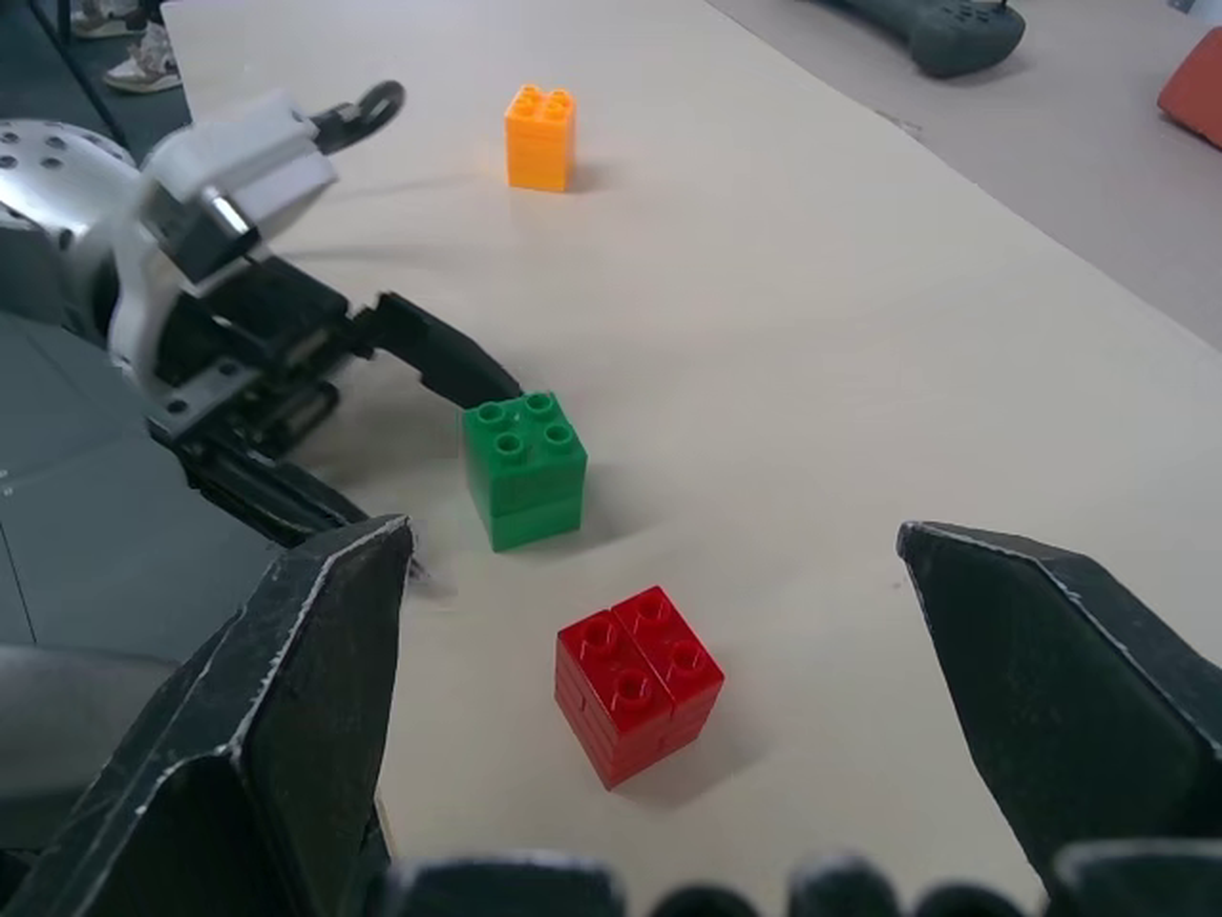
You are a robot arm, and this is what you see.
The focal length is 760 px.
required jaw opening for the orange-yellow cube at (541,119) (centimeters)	3.3
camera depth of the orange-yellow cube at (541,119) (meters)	0.367
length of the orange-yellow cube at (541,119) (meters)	0.046
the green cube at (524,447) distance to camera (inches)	8.7
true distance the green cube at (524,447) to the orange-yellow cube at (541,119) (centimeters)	21.8
